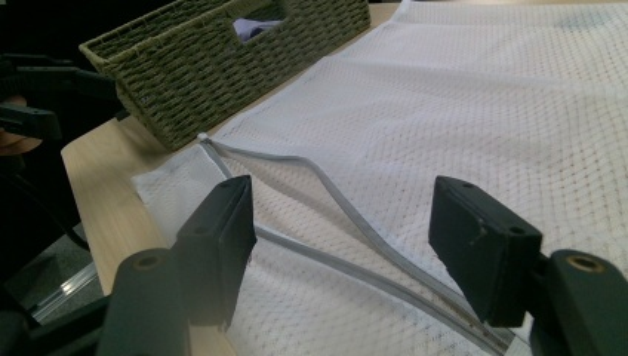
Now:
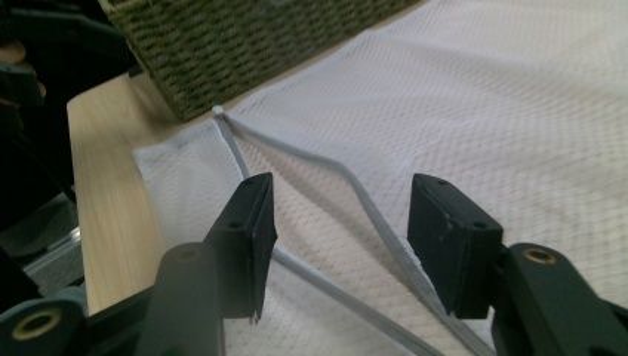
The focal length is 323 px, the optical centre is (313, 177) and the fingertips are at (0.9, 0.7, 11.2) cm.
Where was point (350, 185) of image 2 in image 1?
[318, 179]
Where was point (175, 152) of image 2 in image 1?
[168, 175]
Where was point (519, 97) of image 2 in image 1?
[447, 95]
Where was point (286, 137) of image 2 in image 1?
[263, 150]
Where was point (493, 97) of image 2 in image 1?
[428, 97]
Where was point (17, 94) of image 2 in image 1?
[42, 130]
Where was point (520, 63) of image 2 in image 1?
[447, 68]
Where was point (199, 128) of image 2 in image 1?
[187, 153]
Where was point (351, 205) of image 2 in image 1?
[321, 194]
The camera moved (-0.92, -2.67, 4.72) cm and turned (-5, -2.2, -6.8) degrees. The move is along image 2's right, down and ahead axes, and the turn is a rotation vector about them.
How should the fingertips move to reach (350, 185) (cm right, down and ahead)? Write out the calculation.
Same point in image 1: (318, 179)
Lens distortion: small
Corrected for the turn = (318, 179) rotated by (5, 2.2, 6.8) degrees = (332, 152)
Parallax in y = 152 - 185 = -33 px
Pixels from centre = 152 - 177 = -25 px
Depth = (focal length * move down - pixels from centre * move ahead) / parallax = (323 * (-2.67) - (-25) * 4.72) / (-33) = (-862.41 - (-118)) / (-33) = -744.41 / (-33) = 22.6 cm
Right of the camera = (x - centre x) * depth / focal length = (350 - 313) * 22.6 / 323 = 2.6 cm
Down from the camera = (y - centre y) * depth / focal length = (185 - 177) * 22.6 / 323 = 0.6 cm
Offset = (right, down, depth) - fingertips = (2.6, 0.6, 22.6) - (0.9, 0.7, 11.2) = (1.7, -0.1, 11.4) cm
Between the fingers? no
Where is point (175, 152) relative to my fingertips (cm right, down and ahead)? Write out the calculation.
Same point in image 1: (168, 175)
Lens distortion: small
Corrected for the turn = (168, 175) rotated by (5, 2.2, 6.8) degrees = (185, 131)
Parallax in y = 131 - 152 = -21 px
Pixels from centre = 131 - 177 = -46 px
Depth = (focal length * move down - pixels from centre * move ahead) / parallax = (323 * (-2.67) - (-46) * 4.72) / (-21) = (-862.41 - (-217.12)) / (-21) = -645.29 / (-21) = 30.7 cm
Right of the camera = (x - centre x) * depth / focal length = (175 - 313) * 30.7 / 323 = -13.1 cm
Down from the camera = (y - centre y) * depth / focal length = (152 - 177) * 30.7 / 323 = -2.4 cm
Offset = (right, down, depth) - fingertips = (-13.1, -2.4, 30.7) - (0.9, 0.7, 11.2) = (-14.0, -3.1, 19.5) cm
Between the fingers? no
